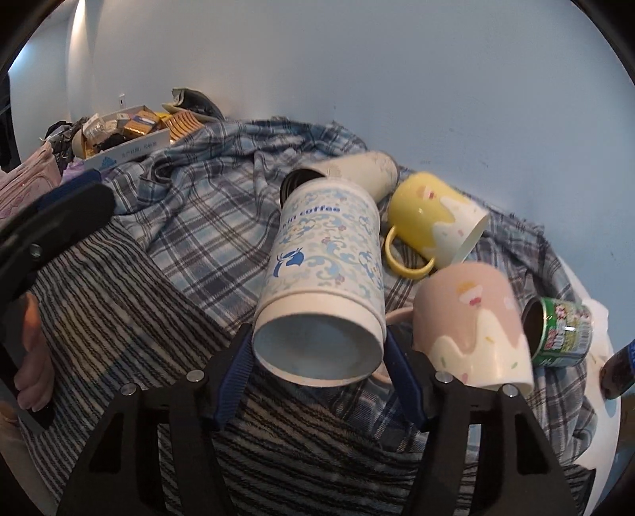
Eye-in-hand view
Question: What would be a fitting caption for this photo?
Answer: A gripper reaches toward cups and mugs lying on rumpled fabric.

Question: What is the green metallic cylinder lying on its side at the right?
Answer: A can

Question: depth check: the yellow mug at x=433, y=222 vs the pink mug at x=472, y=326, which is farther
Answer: the yellow mug

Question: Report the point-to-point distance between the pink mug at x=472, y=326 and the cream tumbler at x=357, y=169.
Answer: 7.5 in

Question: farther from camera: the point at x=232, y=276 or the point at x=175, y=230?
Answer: the point at x=175, y=230

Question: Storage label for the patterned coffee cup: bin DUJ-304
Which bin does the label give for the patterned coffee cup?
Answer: The label gives bin DUJ-304.

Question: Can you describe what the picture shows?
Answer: Several cups and mugs and a can lie on plaid and striped cloth against a pale wall, with black gripper jaws around a white and blue paper-style cup in front.

